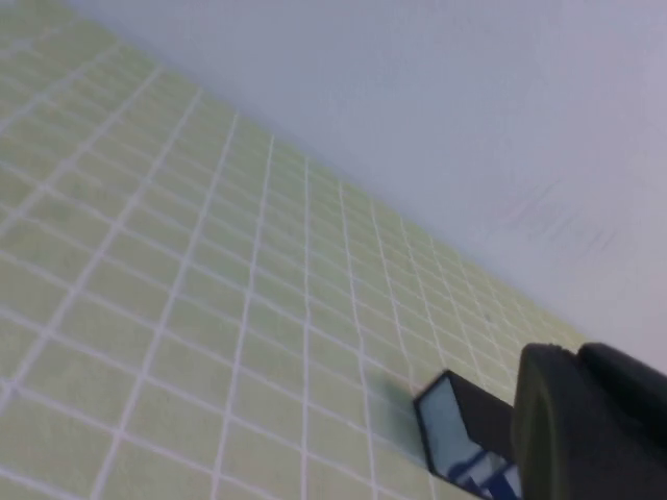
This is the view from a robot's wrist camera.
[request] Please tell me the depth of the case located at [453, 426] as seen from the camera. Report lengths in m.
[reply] The case located at [453, 426] appears at a camera distance of 0.417 m.
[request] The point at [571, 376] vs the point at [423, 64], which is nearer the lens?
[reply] Of the point at [571, 376] and the point at [423, 64], the lower depth value goes to the point at [571, 376].
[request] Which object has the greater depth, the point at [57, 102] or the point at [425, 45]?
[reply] Between the point at [57, 102] and the point at [425, 45], the more distant from the lens is the point at [425, 45].
